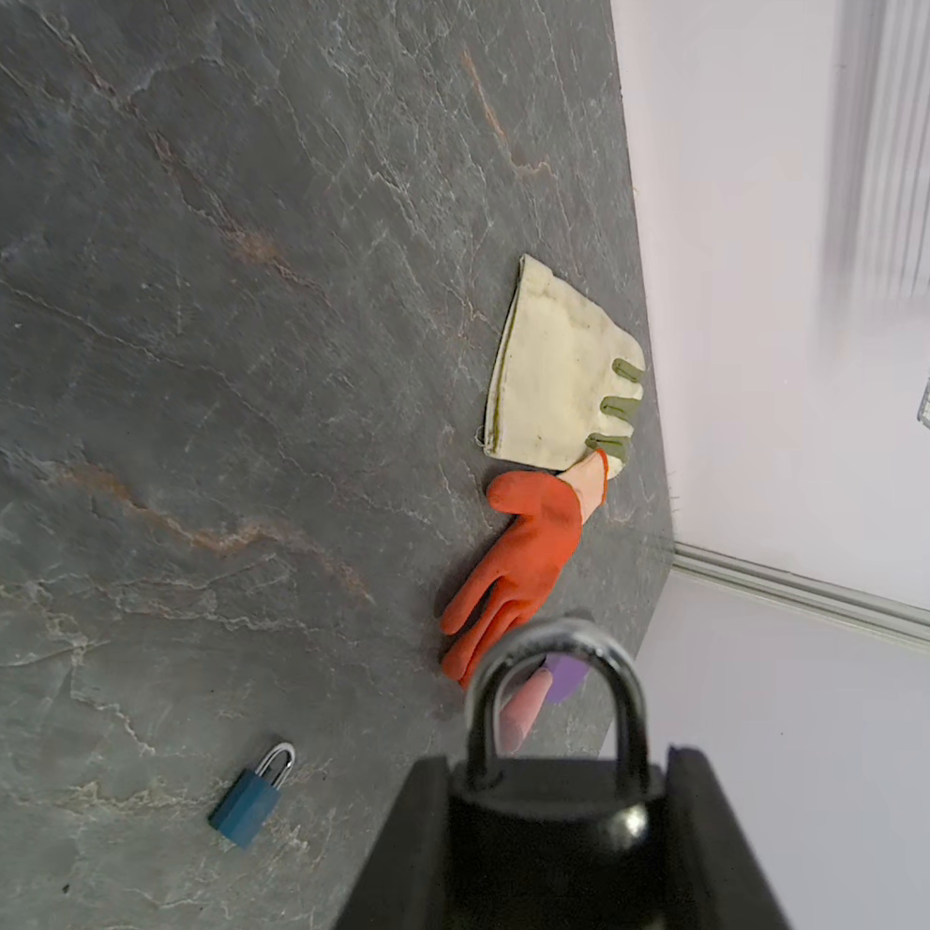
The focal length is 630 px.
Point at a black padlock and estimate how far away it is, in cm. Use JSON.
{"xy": [554, 824], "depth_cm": 8.0}
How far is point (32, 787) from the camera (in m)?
0.215
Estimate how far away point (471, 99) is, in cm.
35.4
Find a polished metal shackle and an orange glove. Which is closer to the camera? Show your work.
Polished metal shackle: at (573, 637), depth ≈ 9.3 cm
Orange glove: at (523, 566), depth ≈ 46.1 cm
Comparison: 9.3 < 46.1
Answer: polished metal shackle
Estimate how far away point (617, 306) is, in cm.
58.4
